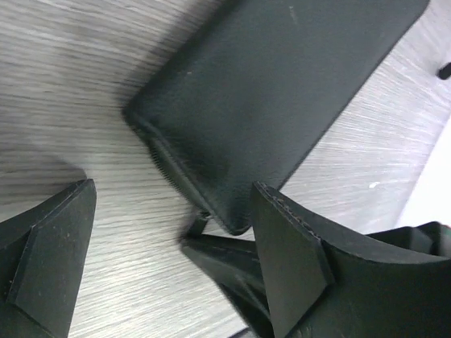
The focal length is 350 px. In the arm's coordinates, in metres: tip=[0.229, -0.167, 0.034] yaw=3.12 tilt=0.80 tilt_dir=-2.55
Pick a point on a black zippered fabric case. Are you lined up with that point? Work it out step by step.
Black zippered fabric case: at (230, 116)
Where the gripper would land if it went straight down: (137, 167)
Error right in the picture ≈ 0.044 m
Error up in the picture ≈ 0.021 m
Picture right, in the arm's axes = (cos(yaw), sin(yaw)) = (cos(3.12), sin(3.12)) = (-1.000, 0.022)
Picture up, in the arm's axes = (-sin(yaw), cos(yaw)) = (-0.022, -1.000)
Move = error right × picture right + error up × picture up = 0.044 × (-1.000, 0.022) + 0.021 × (-0.022, -1.000) = (-0.044, -0.020) m
Target = tip + move = (0.229, -0.167) + (-0.044, -0.020) = (0.185, -0.187) m
Distance to move = √((-0.044)² + (-0.020)²) = 0.048 m
Lined up (within 0.02 m)? 0.048 ≥ 0.02, so no
